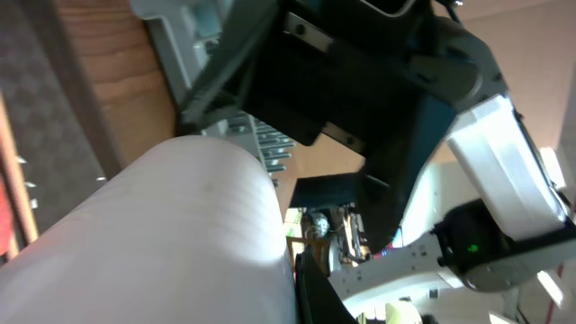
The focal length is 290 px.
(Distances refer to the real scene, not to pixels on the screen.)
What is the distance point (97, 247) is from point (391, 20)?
0.472 feet

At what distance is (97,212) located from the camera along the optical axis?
66mm

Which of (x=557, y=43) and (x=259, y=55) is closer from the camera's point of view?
(x=259, y=55)

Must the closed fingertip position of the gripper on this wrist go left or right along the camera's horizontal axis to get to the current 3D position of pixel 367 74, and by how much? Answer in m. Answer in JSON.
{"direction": "right", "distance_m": 0.040}

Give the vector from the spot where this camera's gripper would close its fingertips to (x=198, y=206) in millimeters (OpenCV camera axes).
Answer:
(-21, -23, -24)

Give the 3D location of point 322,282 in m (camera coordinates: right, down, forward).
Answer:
(0.008, 0.029, 0.071)

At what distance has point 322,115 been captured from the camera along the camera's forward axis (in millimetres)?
174

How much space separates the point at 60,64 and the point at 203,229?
10.02 inches

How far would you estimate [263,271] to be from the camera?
6.6 cm

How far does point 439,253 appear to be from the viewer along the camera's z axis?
0.367 meters

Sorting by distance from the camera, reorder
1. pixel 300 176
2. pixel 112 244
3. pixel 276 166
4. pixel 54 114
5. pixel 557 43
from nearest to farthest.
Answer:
pixel 112 244 → pixel 54 114 → pixel 276 166 → pixel 557 43 → pixel 300 176

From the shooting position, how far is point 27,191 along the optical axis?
7.90 inches

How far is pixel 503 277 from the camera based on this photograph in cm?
32.4

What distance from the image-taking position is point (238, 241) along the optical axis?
6.7 cm

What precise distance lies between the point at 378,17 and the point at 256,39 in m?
0.059

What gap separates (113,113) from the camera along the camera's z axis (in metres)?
0.284

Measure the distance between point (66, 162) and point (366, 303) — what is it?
0.402 m

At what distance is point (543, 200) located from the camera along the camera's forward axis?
280 millimetres

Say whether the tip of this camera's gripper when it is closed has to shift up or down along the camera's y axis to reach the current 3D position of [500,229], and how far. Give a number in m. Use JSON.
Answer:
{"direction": "down", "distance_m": 0.039}

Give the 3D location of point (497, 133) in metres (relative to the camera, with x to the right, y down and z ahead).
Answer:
(0.177, -0.024, 0.247)

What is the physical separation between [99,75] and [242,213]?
27.5 cm

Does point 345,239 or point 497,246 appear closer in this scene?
point 497,246

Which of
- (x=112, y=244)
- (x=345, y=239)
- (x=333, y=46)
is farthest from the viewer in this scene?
(x=345, y=239)

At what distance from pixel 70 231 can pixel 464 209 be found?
1.275 feet

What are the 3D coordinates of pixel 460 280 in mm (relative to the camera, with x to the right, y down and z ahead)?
(201, 140, 343)

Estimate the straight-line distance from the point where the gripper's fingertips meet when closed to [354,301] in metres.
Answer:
0.380

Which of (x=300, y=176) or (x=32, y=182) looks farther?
(x=300, y=176)
